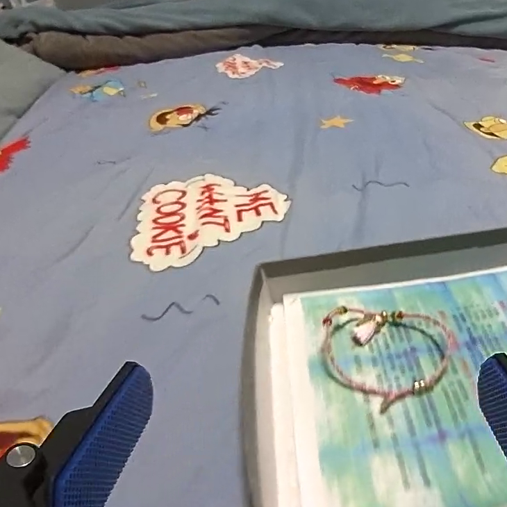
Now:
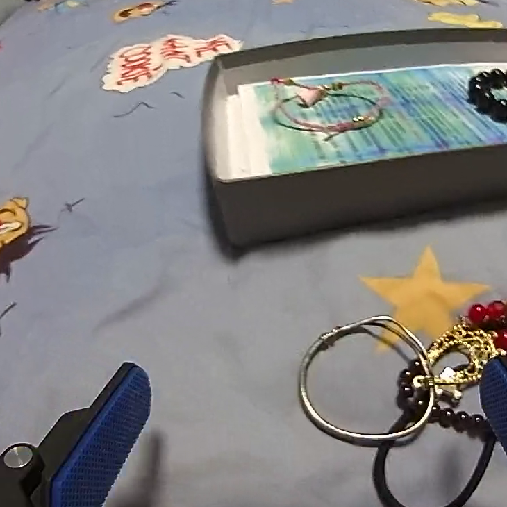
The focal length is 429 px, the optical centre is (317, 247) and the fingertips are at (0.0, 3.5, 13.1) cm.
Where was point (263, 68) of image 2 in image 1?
[313, 278]
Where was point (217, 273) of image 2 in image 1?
out of view
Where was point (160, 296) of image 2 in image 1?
out of view
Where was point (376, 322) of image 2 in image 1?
out of view
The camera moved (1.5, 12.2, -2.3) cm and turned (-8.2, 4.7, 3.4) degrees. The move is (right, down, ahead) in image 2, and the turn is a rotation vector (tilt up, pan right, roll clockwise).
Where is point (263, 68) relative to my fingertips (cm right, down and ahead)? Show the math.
Match in image 1: (313, 278)
Lens distortion: too large to triangulate
Depth by eye ≈ 31.7 cm
Right of the camera ≈ -4.3 cm
Down from the camera ≈ -14.2 cm
From the fingertips = (right, down, depth) - fingertips = (-4.3, -14.2, 31.7) - (0.0, 3.5, 13.1) = (-4.3, -17.7, 18.6) cm
Between the fingers? no
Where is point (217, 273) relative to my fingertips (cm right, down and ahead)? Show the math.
Match in image 1: out of view, so can't triangulate
Depth by eye ≈ 18.0 cm
Right of the camera = (x - centre x) × depth / focal length = (217 - 317) × 18.0 / 429 = -4.2 cm
Down from the camera = (y - centre y) × depth / focal length = (273 - 247) × 18.0 / 429 = 1.1 cm
From the fingertips = (right, down, depth) - fingertips = (-4.2, 1.1, 18.0) - (0.0, 3.5, 13.1) = (-4.2, -2.4, 4.9) cm
Between the fingers? no
